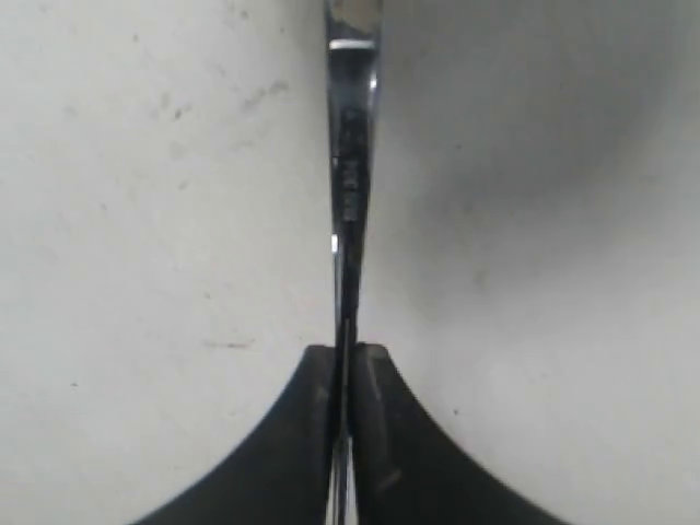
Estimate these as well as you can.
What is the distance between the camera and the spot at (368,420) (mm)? Roughly 86 mm.
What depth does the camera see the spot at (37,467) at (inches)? 6.9 in.
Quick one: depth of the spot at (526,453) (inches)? About 7.1 in.
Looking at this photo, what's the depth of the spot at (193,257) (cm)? 15.6 cm from the camera.
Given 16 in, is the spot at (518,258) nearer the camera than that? yes
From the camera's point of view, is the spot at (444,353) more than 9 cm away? yes
